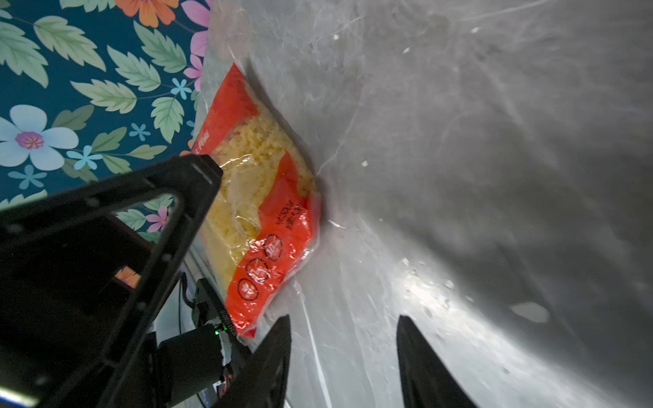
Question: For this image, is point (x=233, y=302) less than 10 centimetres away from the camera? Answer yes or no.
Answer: No.

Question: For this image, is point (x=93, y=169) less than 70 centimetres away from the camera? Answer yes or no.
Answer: Yes.

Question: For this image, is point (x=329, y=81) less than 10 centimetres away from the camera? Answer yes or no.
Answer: No.

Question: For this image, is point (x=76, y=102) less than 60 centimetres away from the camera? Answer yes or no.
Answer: Yes.

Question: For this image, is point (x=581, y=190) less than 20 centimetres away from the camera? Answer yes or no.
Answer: Yes.

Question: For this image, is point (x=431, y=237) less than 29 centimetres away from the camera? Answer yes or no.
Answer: Yes.

